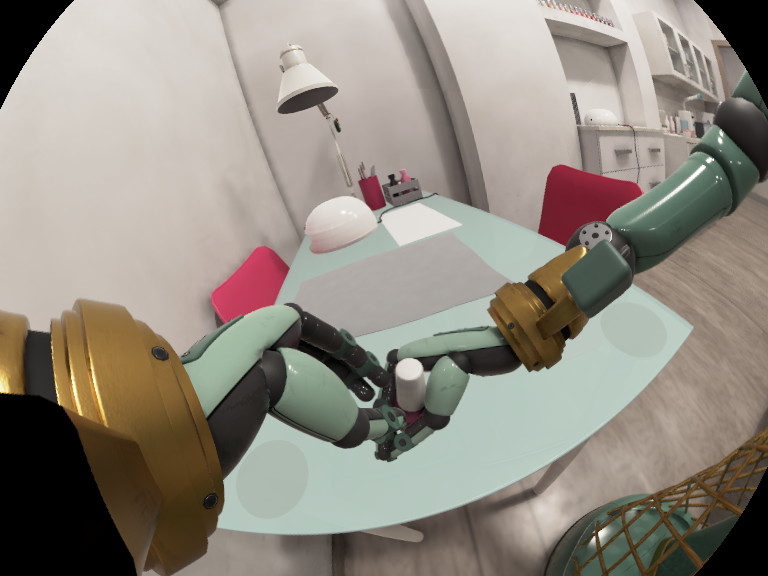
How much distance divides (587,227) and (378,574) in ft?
3.15

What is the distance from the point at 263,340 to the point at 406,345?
0.12 meters

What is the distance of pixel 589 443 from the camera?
54.9 cm

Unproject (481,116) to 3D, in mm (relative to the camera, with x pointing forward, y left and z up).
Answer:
(832, -401, 705)

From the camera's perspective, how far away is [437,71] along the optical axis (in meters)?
0.86

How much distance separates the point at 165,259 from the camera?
1.244ft

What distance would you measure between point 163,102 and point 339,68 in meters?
0.81

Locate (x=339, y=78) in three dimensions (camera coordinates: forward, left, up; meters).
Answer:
(0.878, 0.203, 0.956)

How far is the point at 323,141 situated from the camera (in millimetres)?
1022

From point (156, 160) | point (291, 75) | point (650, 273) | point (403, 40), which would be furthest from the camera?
point (650, 273)

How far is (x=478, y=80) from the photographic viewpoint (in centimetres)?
75.2

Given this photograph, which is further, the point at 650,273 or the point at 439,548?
the point at 650,273

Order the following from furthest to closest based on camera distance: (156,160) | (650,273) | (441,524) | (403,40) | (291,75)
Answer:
(650,273) > (403,40) > (441,524) > (291,75) > (156,160)

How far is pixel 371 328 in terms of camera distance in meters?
0.32

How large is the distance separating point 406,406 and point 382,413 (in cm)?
4.9

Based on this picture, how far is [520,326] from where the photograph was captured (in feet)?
0.43

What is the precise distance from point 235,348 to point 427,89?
4.285ft

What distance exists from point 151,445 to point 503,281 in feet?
1.16

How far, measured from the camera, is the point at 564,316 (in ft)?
0.32

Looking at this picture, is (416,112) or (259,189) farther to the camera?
(416,112)

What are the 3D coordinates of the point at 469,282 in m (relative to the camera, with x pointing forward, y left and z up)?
(0.339, -0.118, 0.008)

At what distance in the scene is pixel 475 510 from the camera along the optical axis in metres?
0.54
